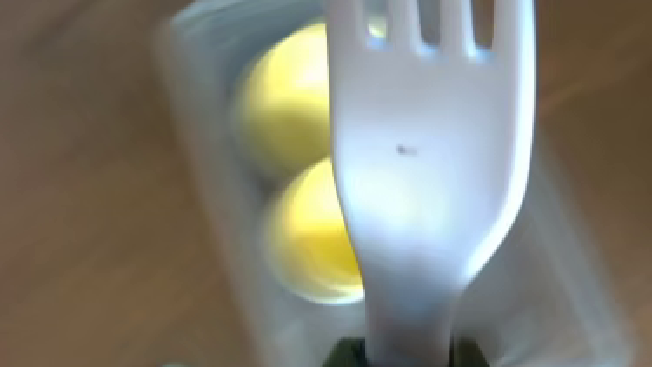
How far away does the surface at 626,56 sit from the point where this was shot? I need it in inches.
Around 18.5 in

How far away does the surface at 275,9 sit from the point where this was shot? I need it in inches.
Around 18.8 in

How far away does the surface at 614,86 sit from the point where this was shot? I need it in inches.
Around 18.2 in

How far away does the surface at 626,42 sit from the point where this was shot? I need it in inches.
Around 18.7 in

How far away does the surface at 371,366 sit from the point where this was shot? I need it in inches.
Around 3.4 in

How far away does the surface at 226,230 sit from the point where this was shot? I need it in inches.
Around 16.9 in

